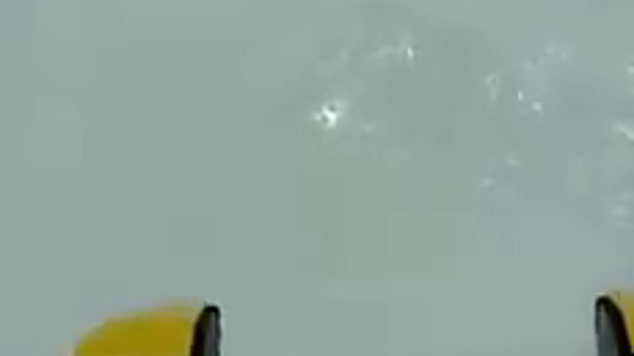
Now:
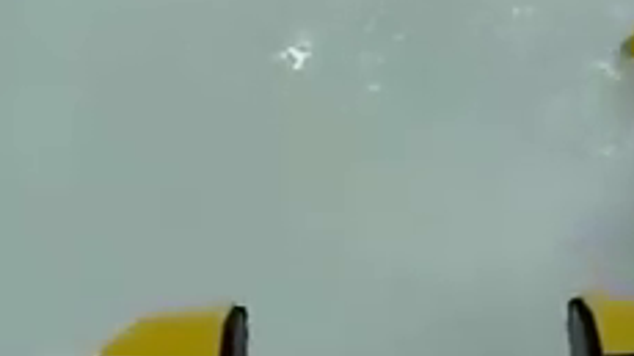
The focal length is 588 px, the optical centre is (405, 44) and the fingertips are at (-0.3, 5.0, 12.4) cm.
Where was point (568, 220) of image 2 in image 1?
[586, 276]
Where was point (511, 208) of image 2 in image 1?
[530, 264]
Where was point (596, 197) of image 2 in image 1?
[614, 256]
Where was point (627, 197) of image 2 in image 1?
out of view
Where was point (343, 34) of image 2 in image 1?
[362, 95]
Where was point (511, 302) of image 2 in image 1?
[530, 350]
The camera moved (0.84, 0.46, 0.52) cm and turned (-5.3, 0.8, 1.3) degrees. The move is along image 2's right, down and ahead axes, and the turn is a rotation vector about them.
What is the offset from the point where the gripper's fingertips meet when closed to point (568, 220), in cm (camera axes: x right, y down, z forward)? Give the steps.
In image 1: (586, 276)
Lens distortion: too large to triangulate
Estimated depth ~ 25.7 cm
Right of the camera ~ 7.6 cm
Down from the camera ~ 8.2 cm
From the fingertips = (right, down, depth) - fingertips = (7.6, 8.2, 25.7) - (-0.3, 5.0, 12.4) = (7.9, 3.2, 13.3) cm
Between the fingers? no
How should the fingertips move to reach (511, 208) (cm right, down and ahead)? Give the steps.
In image 1: (530, 264)
Lens distortion: too large to triangulate
Estimated depth ~ 25.9 cm
Right of the camera ~ 4.8 cm
Down from the camera ~ 7.5 cm
From the fingertips = (right, down, depth) - fingertips = (4.8, 7.5, 25.9) - (-0.3, 5.0, 12.4) = (5.1, 2.5, 13.5) cm
Between the fingers? no
